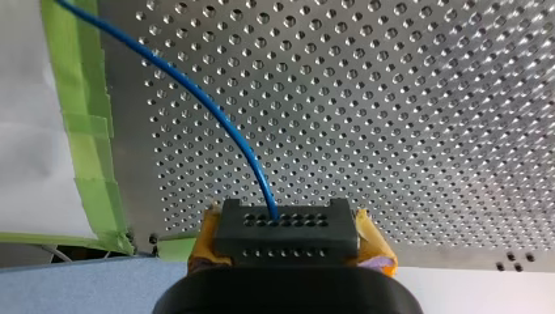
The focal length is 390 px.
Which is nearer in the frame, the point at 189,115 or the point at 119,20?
the point at 119,20

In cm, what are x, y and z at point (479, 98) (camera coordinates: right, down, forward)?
(18.0, -6.2, 35.6)

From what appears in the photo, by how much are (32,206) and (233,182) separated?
9.43 inches

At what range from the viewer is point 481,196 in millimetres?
461

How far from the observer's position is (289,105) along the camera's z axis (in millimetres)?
356

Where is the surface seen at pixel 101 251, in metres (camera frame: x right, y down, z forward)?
(-0.248, 0.117, 0.551)

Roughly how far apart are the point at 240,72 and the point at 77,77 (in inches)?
5.35

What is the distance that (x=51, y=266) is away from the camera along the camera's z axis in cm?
50.8

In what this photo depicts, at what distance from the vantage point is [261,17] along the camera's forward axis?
11.63 inches

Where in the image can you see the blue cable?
(216, 111)

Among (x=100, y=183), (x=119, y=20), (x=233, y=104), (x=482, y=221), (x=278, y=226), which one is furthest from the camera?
(x=482, y=221)

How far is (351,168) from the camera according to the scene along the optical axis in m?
0.420

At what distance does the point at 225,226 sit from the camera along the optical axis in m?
0.114

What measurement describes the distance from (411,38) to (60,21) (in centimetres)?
26.8

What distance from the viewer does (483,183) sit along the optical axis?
444 millimetres

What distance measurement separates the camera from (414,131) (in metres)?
0.388

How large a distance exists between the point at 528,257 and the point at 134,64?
58.9cm

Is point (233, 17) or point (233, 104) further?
point (233, 104)
